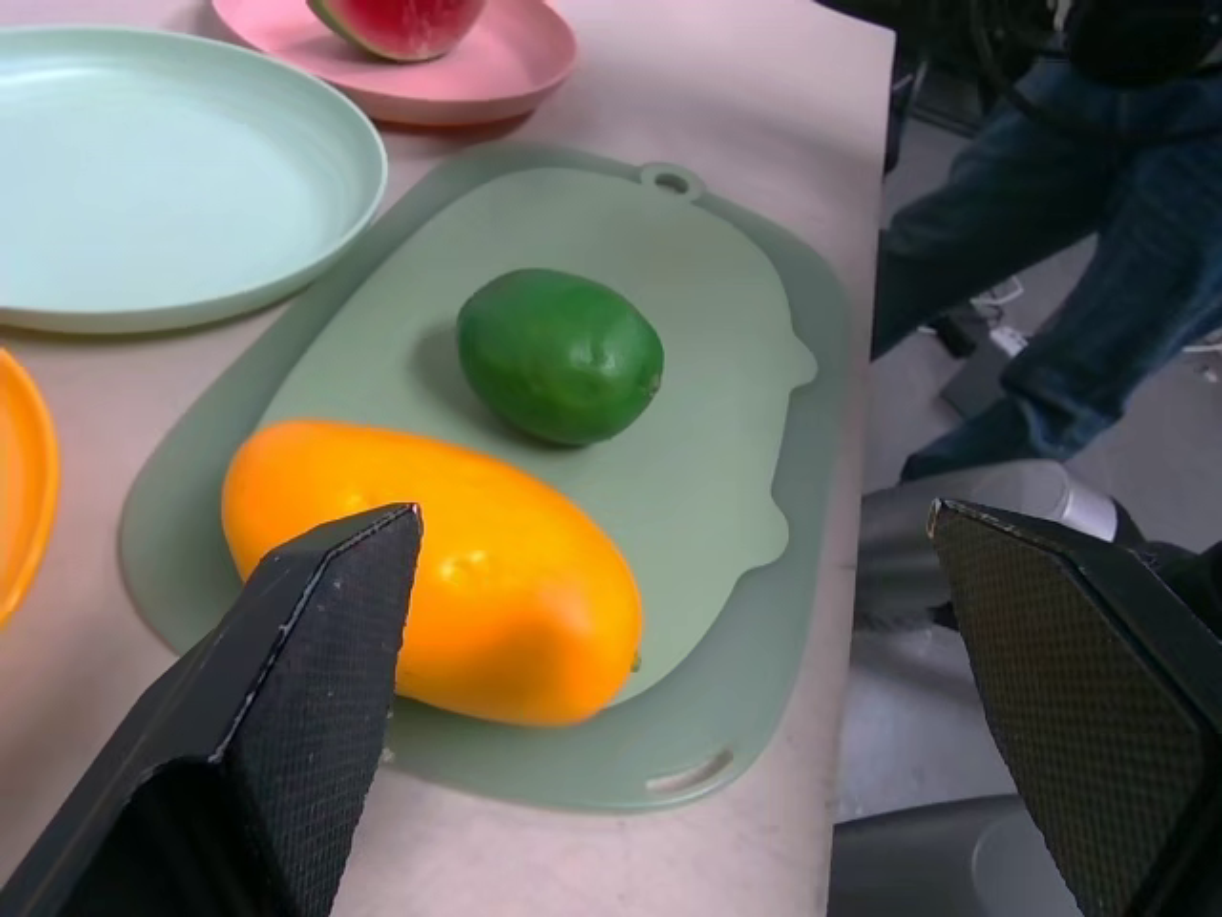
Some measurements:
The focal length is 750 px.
Identify the watermelon wedge and give its position relative to the camera as x, y, z in centimeters, using the axes x right, y forward, z up.
-10.0, 34.5, 20.3
